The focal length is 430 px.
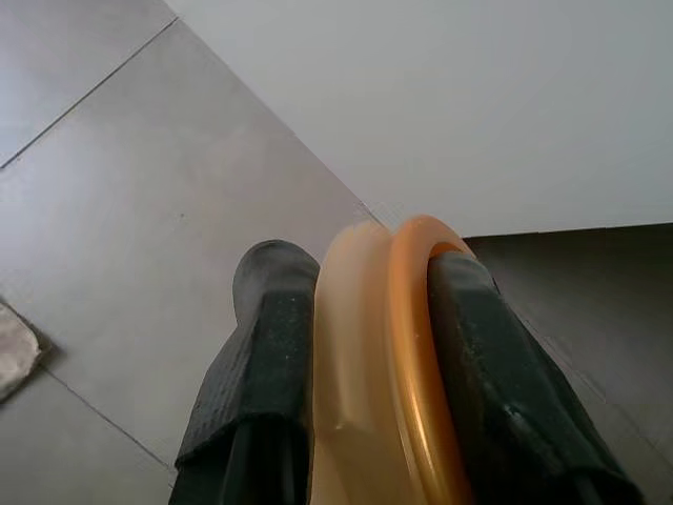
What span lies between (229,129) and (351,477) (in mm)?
637

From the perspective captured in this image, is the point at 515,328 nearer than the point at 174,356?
Yes

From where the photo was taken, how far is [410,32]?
29.4cm

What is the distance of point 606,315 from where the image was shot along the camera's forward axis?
859 mm

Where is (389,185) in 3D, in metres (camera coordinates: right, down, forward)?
(0.063, -0.087, 0.551)

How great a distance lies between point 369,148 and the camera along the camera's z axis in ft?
1.648

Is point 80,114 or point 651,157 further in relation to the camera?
point 80,114

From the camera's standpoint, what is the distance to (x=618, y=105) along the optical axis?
0.229 m

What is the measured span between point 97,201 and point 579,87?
605 mm

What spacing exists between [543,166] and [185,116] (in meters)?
0.514

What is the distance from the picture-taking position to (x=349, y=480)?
0.072 meters

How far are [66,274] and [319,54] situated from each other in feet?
1.526

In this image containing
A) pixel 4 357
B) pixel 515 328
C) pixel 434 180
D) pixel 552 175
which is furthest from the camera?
pixel 4 357

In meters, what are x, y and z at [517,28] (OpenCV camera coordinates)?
(0.098, -0.124, 0.234)

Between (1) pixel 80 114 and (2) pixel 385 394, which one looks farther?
(1) pixel 80 114

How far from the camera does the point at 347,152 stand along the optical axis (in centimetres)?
56.1

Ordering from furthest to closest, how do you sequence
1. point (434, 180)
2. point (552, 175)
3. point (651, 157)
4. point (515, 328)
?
point (434, 180)
point (552, 175)
point (651, 157)
point (515, 328)

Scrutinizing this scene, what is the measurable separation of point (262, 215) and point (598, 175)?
0.474m

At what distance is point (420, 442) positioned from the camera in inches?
2.41

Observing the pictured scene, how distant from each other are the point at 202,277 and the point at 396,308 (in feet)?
1.980

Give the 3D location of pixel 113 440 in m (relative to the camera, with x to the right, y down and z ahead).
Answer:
(-0.327, 0.269, 0.608)

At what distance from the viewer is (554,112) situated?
0.865ft

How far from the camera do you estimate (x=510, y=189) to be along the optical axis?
367mm
